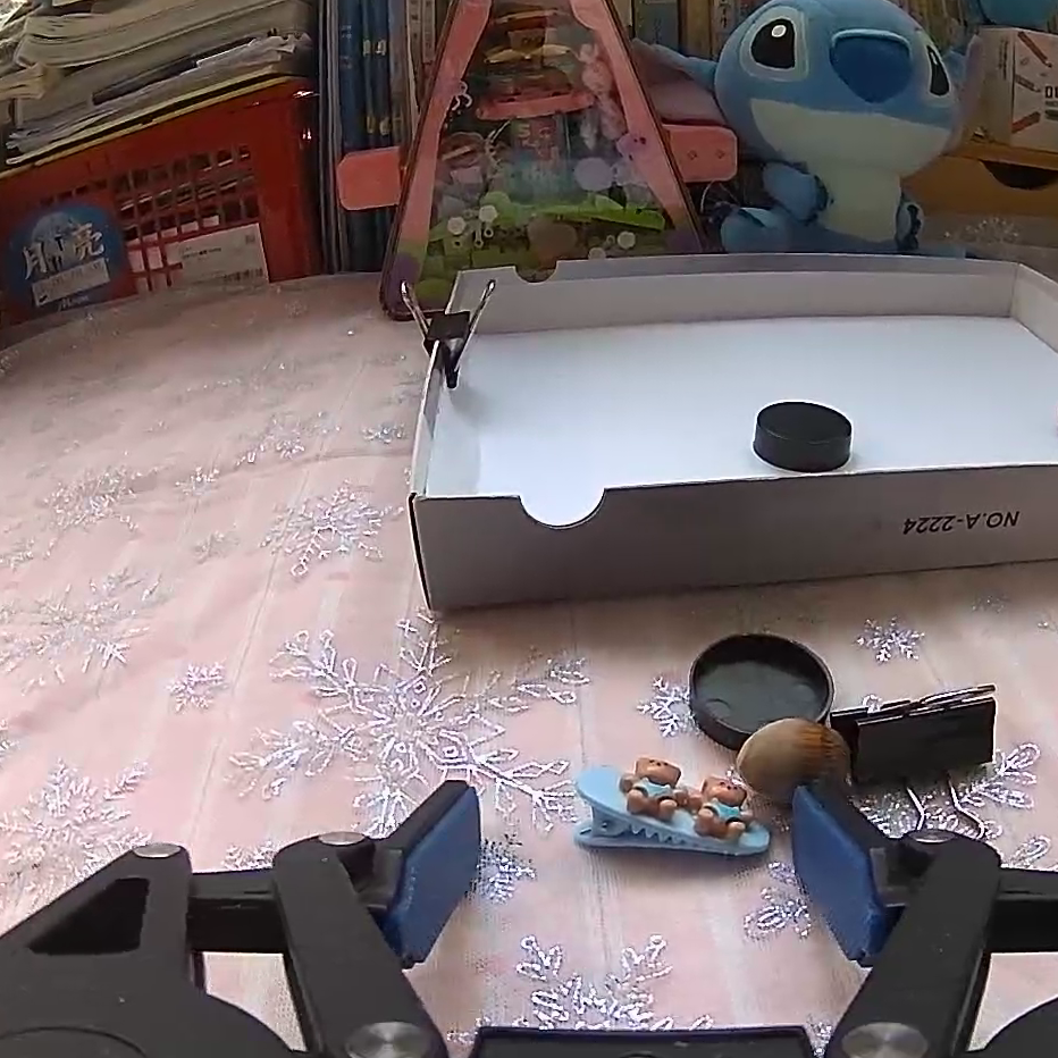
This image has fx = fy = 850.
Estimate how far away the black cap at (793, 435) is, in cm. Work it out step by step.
Physical size ≈ 3.3 cm
Opposite edges: (755, 432), (851, 441)
Apparent size = √((851 − 755)² + (441 − 432)²) = 96 px
Depth = focal length × physical size ÷ apparent size = 850 × 3.3 ÷ 96 = 29.2 cm
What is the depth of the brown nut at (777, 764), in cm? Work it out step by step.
Physical size ≈ 2.3 cm
Opposite edges: (741, 779), (842, 739)
Apparent size = √((842 − 741)² + (779 − 739)²) = 109 px
Depth = focal length × physical size ÷ apparent size = 850 × 2.3 ÷ 109 = 17.9 cm
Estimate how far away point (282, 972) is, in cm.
13.5
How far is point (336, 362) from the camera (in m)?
0.376
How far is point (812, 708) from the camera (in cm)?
19.3
